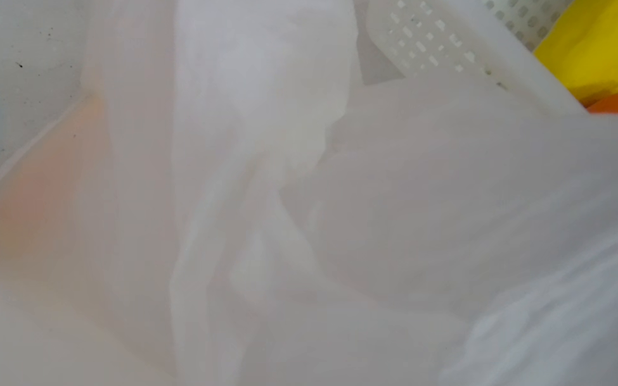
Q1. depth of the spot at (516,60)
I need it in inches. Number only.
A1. 8.1

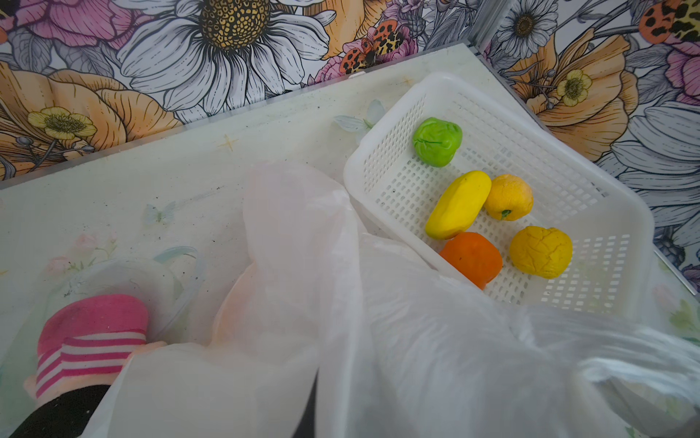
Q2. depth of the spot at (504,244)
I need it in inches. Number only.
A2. 15.8

